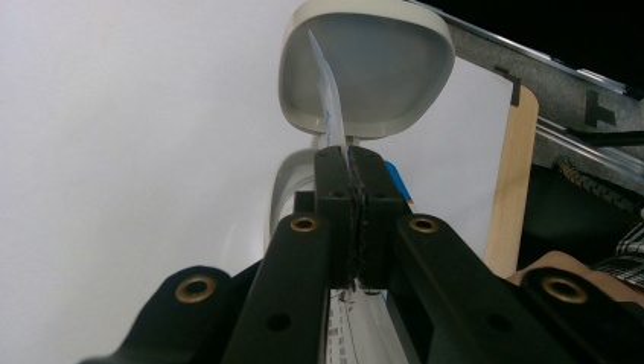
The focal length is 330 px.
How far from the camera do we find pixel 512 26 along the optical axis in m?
1.176

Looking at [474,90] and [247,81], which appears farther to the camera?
[474,90]

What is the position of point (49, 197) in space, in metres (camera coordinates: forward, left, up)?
(0.247, 0.205, -0.011)

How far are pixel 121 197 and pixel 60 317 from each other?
0.089 meters

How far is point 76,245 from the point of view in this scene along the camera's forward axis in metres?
0.237

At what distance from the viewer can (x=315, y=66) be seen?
0.147 m

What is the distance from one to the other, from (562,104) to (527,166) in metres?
1.210

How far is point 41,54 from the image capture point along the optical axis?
0.294 metres

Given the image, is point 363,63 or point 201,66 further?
point 201,66

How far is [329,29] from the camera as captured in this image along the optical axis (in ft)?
0.427

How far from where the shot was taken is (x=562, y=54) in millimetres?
1239

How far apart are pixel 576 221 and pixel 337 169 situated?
0.344 meters

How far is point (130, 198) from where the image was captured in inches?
10.11

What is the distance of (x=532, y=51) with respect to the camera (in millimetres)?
1259

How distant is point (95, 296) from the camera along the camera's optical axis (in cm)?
22.7

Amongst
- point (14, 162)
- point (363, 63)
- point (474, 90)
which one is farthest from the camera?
point (474, 90)

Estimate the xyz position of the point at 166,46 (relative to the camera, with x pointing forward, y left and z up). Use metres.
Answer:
(0.320, 0.151, 0.132)

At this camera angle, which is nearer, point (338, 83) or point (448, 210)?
point (338, 83)

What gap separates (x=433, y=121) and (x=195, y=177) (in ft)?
0.775

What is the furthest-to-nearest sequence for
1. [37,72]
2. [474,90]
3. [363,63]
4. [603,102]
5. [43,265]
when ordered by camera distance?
[603,102]
[474,90]
[37,72]
[43,265]
[363,63]

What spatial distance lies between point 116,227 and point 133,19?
0.702 feet

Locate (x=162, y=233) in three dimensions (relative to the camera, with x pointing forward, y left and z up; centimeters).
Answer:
(25.0, 12.1, -3.9)

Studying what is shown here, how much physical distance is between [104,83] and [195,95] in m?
0.079
